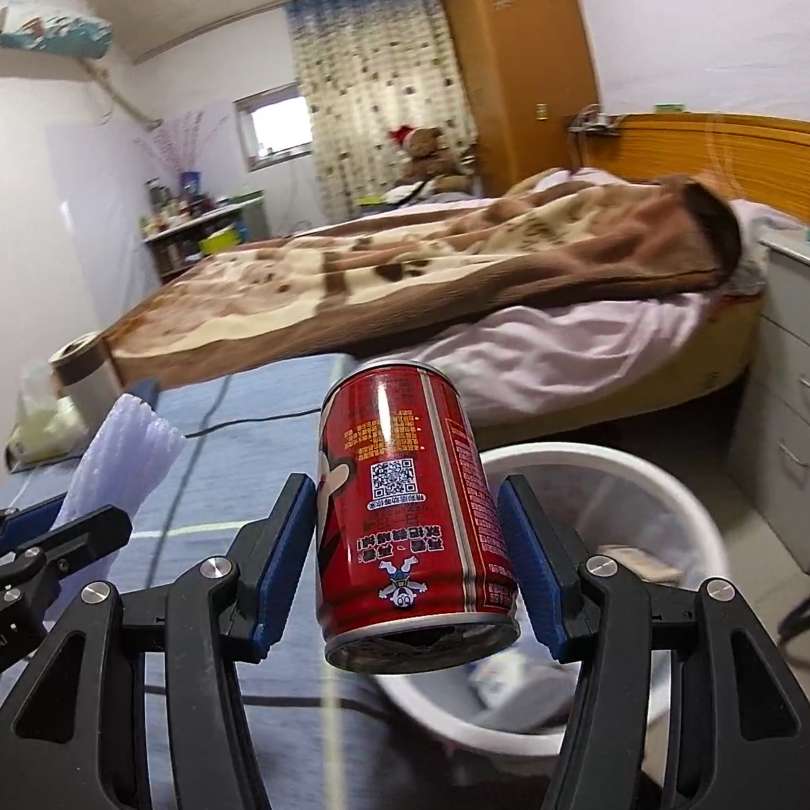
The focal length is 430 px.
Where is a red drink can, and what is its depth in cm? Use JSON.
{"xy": [409, 516], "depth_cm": 9.1}
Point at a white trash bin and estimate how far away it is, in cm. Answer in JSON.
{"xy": [654, 475], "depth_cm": 26.9}
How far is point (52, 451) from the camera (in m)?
0.465
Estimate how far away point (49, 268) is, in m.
1.392
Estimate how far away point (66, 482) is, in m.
0.413
